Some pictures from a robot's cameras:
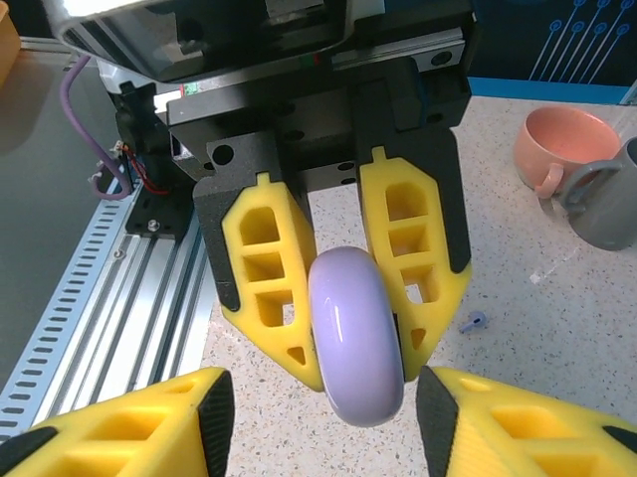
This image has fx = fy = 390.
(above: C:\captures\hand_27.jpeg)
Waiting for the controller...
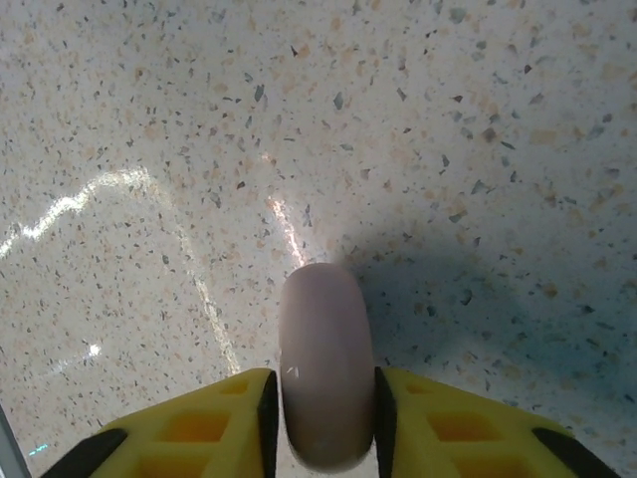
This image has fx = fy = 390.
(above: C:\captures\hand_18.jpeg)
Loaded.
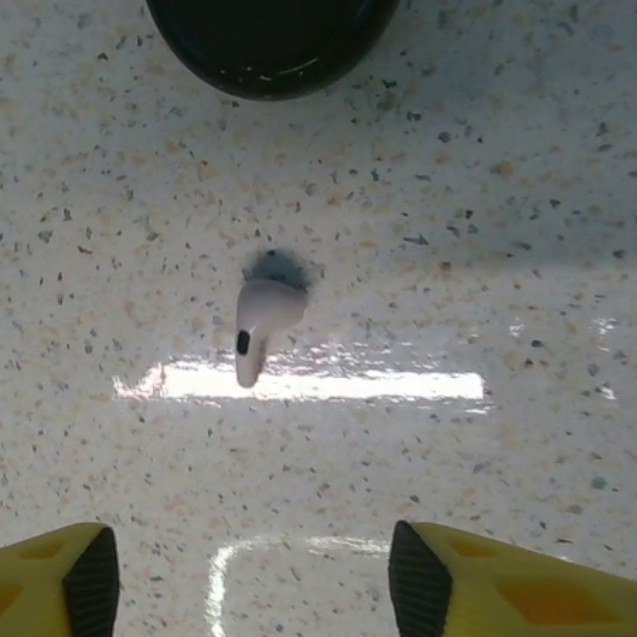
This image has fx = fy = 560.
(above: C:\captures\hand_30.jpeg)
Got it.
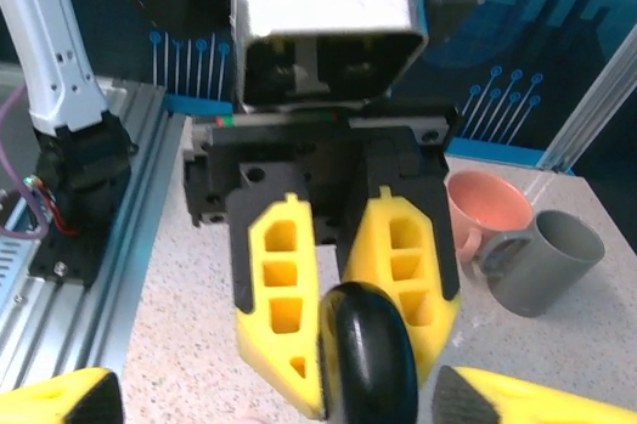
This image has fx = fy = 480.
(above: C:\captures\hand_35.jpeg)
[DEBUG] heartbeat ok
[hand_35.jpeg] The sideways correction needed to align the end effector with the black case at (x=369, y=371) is 2 cm right.
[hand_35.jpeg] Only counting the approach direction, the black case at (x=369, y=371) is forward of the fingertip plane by 2 cm.
